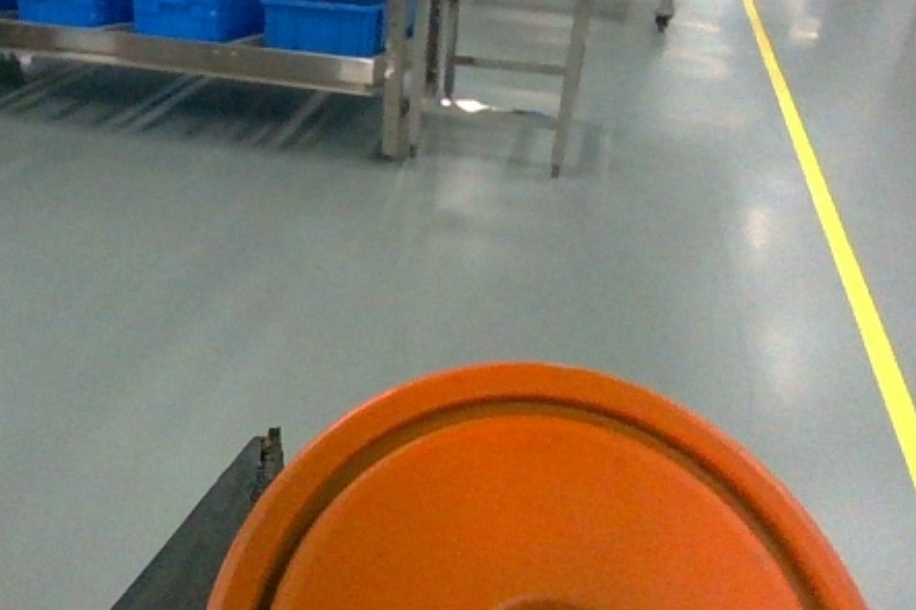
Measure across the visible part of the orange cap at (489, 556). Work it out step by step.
True size ≈ 5.0 cm
Opposite edges: (226, 556), (838, 556)
Apparent size = 838 − 226 = 612 px
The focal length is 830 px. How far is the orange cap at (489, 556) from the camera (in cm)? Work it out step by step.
Distance from the camera = focal length × true size / apparent size = 830 × 5.0 / 612 = 6.8 cm
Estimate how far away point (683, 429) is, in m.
0.07
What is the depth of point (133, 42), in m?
2.60
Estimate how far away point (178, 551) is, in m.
0.08
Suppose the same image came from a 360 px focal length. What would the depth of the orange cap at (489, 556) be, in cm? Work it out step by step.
Distance from the camera = focal length × true size / apparent size = 360 × 5.0 / 612 = 2.9 cm
